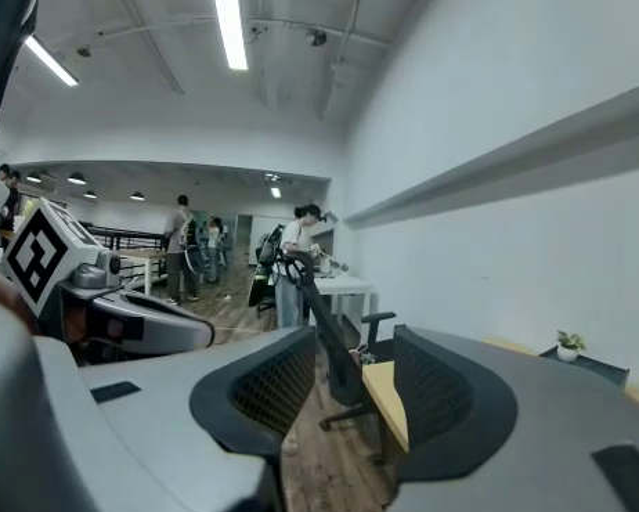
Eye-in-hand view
Now find how far point (x=177, y=184) is from point (x=169, y=186). Give it in meters. ~0.24 m.
How far do you reckon point (x=541, y=121) is from point (x=270, y=152)? Give it in meters. ~2.95 m.
Could you check which is nearer to the camera, point (x=365, y=159) or point (x=270, y=152)? Point (x=365, y=159).
Range to point (x=169, y=186)? Give it in meters. ~4.52 m.
Point (x=541, y=121) is less than 0.2 m from camera, true? Reply YES or NO. NO.
Which is further into the scene, point (x=368, y=125) or point (x=233, y=162)? Point (x=233, y=162).
Need depth of point (x=177, y=184) from the camera. Give it in meters. ~4.53 m.
What is the distance between point (x=233, y=162) and point (x=368, y=125), measured point to point? Give it in meters. ~1.89 m.
